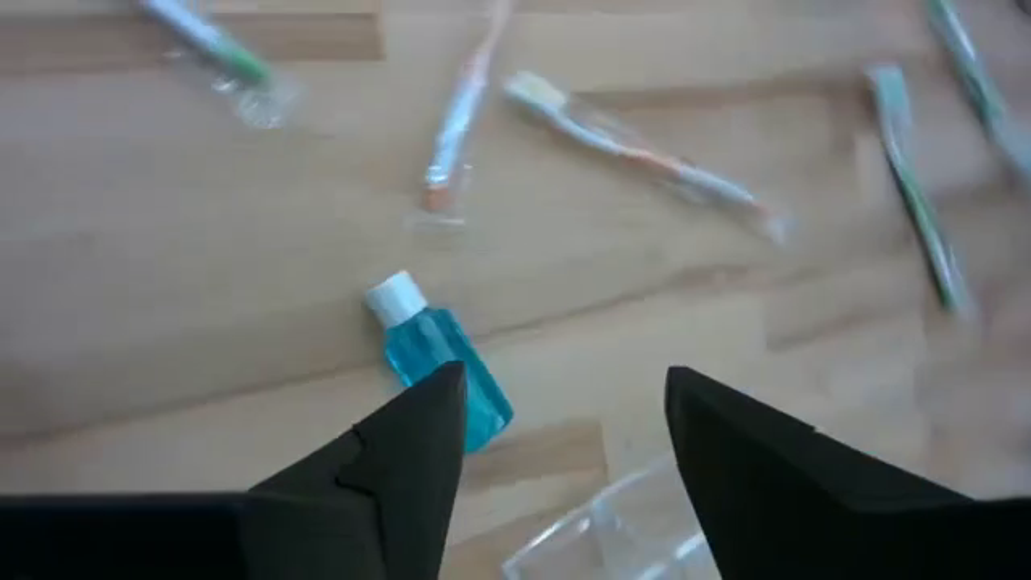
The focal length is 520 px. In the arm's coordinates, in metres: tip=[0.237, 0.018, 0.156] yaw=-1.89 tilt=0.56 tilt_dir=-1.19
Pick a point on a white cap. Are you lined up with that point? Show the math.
White cap: at (395, 298)
Going straight down, the gripper lands at: (408, 339)
Error right in the picture ≈ -0.004 m
Error up in the picture ≈ 0.019 m
Picture right, in the arm's axes = (cos(yaw), sin(yaw)) = (cos(-1.89), sin(-1.89)) = (-0.314, -0.949)
Picture up, in the arm's axes = (-sin(yaw), cos(yaw)) = (0.949, -0.314)
Move = error right × picture right + error up × picture up = -0.004 × (-0.314, -0.949) + 0.019 × (0.949, -0.314) = (0.019, -0.002) m
New position = tip + move = (0.237, 0.018) + (0.019, -0.002) = (0.256, 0.016) m
Length of the move = √(0.019² + (-0.002)²) = 0.019 m
Lined up (within 0.02 m)? 0.019 < 0.02, so yes
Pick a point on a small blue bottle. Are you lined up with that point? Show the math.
Small blue bottle: at (427, 340)
Going straight down, the gripper lands at: (408, 339)
Error right in the picture ≈ 0.009 m
Error up in the picture ≈ -0.001 m
Picture right, in the arm's axes = (cos(yaw), sin(yaw)) = (cos(-1.89), sin(-1.89)) = (-0.314, -0.949)
Picture up, in the arm's axes = (-sin(yaw), cos(yaw)) = (0.949, -0.314)
Move = error right × picture right + error up × picture up = 0.009 × (-0.314, -0.949) + (-0.001) × (0.949, -0.314) = (-0.004, -0.008) m
New position = tip + move = (0.237, 0.018) + (-0.004, -0.008) = (0.233, 0.010) m
Length of the move = √((-0.004)² + (-0.008)²) = 0.009 m
Lined up (within 0.02 m)? 0.009 < 0.02, so yes
